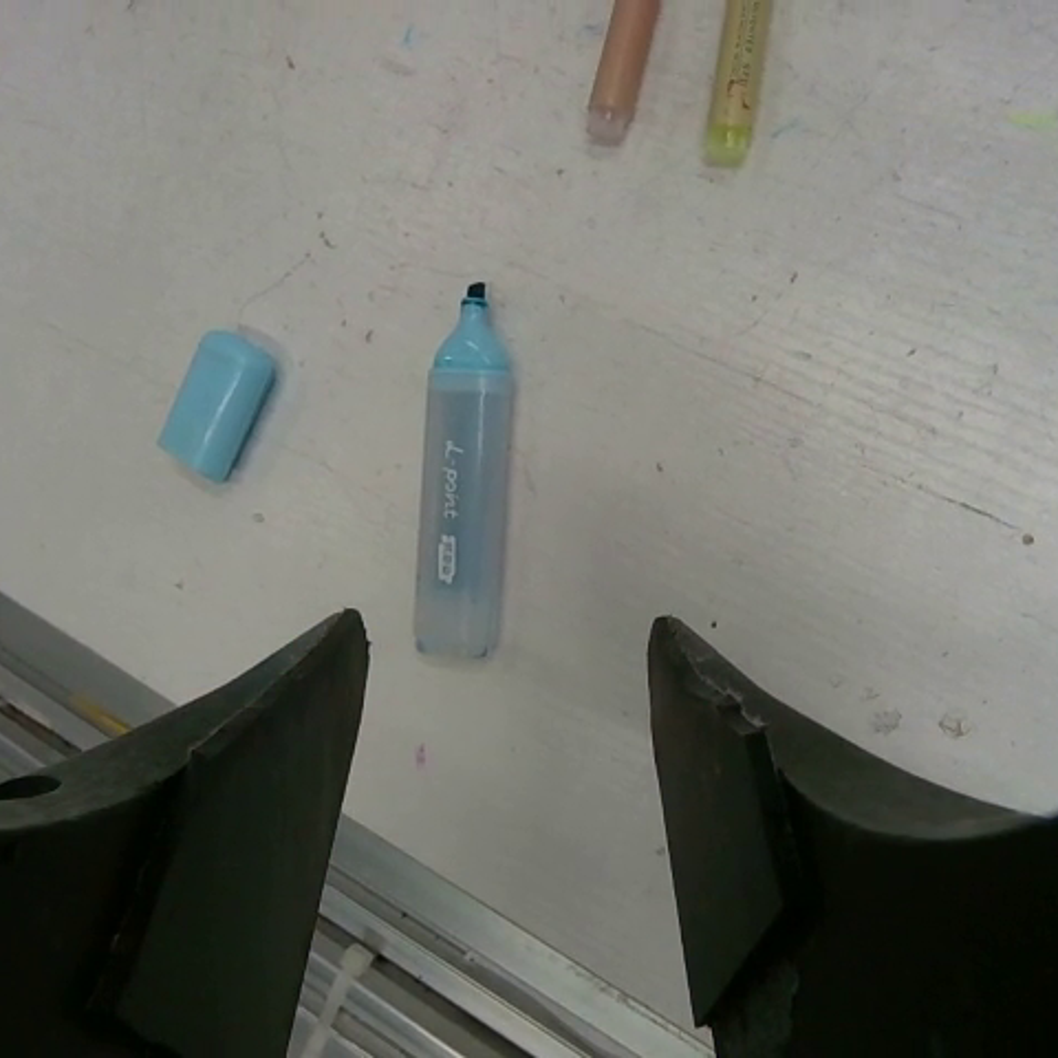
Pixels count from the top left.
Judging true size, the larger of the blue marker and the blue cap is the blue marker.
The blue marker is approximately 2.3 cm in width.
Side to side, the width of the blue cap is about 2.4 cm.
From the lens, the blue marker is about 23.2 cm away.
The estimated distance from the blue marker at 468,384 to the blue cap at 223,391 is 7.6 cm.
